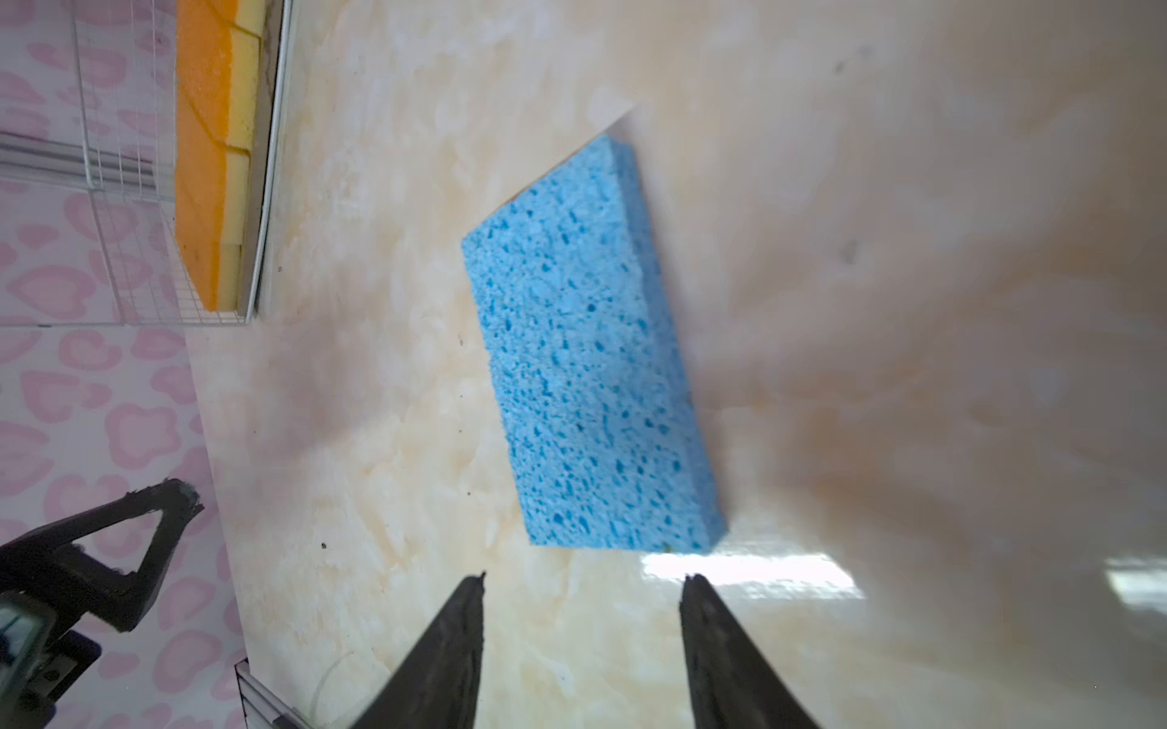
the blue sponge real-world length (m): 0.120
sensor-to-blue sponge distance (m): 0.136
